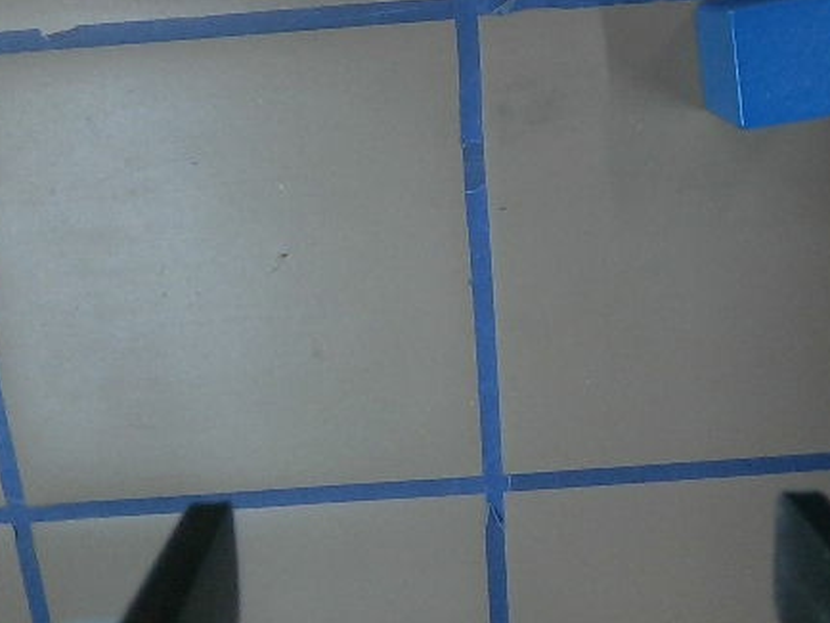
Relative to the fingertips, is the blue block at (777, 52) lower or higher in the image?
higher
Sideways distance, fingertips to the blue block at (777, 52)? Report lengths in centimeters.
12.1 centimeters to the right
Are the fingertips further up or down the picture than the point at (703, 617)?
up
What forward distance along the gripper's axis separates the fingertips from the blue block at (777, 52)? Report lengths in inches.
7.8 inches
